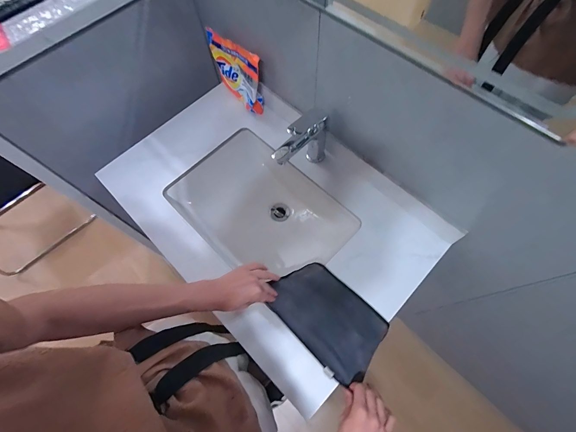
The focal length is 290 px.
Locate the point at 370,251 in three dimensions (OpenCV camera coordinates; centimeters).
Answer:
(18.5, 7.9, 65.3)

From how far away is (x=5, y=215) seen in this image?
1566mm

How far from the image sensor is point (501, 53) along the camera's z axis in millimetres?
787

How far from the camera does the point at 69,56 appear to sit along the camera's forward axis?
2.109ft

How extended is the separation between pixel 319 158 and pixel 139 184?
0.47 meters

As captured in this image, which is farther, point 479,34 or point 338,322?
point 479,34

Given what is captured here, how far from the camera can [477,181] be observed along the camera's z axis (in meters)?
0.58

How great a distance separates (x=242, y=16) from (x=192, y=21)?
0.14m

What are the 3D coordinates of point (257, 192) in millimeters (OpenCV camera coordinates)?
(-91, -69, 876)

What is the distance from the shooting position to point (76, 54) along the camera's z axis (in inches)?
25.54

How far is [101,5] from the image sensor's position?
23.96 inches

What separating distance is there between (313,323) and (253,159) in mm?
482

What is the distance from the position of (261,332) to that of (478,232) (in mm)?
498

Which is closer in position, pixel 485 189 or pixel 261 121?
pixel 485 189

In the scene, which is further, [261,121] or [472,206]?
[261,121]

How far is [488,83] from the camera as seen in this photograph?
842 millimetres

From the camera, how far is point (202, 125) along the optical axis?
832mm

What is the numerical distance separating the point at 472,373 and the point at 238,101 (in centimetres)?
147.3

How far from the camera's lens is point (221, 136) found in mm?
810

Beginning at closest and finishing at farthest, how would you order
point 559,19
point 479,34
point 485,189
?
1. point 485,189
2. point 559,19
3. point 479,34

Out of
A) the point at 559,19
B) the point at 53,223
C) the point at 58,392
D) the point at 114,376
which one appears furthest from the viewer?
the point at 53,223

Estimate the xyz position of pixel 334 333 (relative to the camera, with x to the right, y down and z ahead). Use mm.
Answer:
(95, 239, 594)

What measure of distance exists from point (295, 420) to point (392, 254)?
1.04 meters
